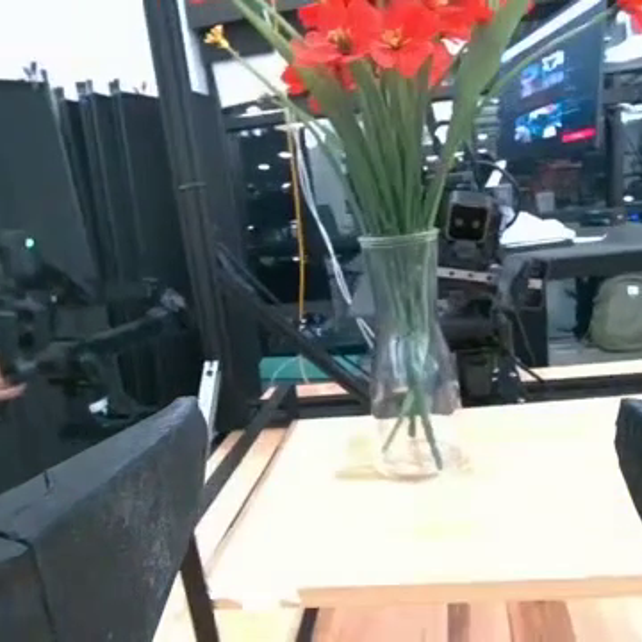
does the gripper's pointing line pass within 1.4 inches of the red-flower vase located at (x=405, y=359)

No.

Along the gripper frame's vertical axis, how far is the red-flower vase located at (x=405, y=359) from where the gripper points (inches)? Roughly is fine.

down 3

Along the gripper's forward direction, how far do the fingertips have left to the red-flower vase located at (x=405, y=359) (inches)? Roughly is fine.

8

